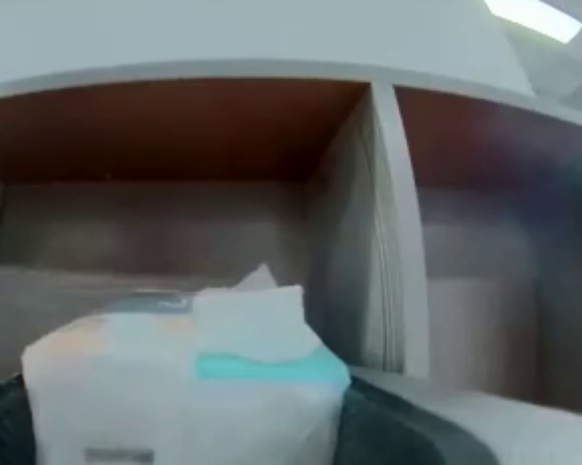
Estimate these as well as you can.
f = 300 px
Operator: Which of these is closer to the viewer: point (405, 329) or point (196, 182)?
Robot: Point (405, 329) is nearer.
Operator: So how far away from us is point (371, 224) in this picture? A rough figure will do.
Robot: 0.16 metres from the camera.
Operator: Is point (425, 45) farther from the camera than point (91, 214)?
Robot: yes
